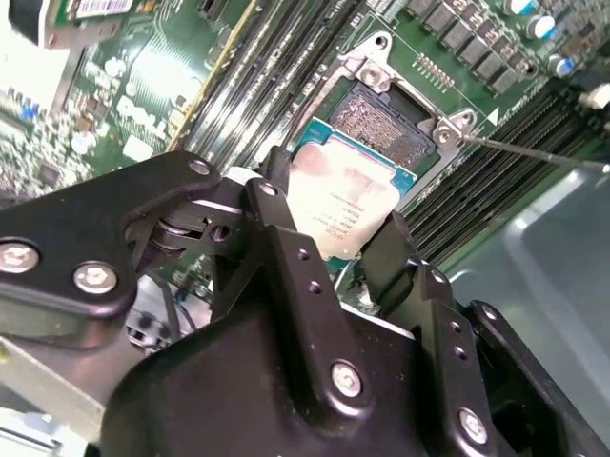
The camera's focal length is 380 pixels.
Along the camera's viewing axis, the open socket at pixel <381, 120> is 18.1 cm out.
Along the camera's viewing axis, the cpu at pixel <347, 200> is 14.2 cm out.
Along the camera's viewing axis, the spot at pixel <430, 204> is 20.6 cm out.
